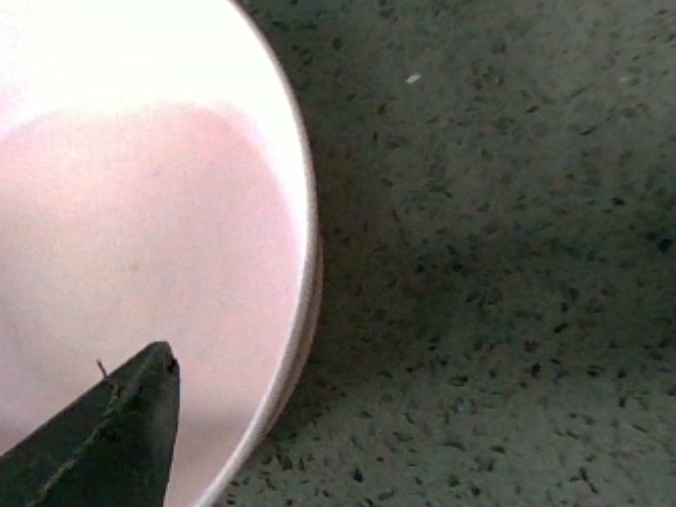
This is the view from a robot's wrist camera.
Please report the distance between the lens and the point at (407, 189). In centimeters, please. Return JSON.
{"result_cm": 16.3}
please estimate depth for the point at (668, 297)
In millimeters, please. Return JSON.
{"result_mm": 146}
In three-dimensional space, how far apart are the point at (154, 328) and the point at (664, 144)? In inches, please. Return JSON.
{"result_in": 4.2}
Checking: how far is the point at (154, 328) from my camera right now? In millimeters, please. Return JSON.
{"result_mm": 171}
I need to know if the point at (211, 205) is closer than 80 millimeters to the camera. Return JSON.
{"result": false}
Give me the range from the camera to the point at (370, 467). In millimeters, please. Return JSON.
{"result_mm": 155}
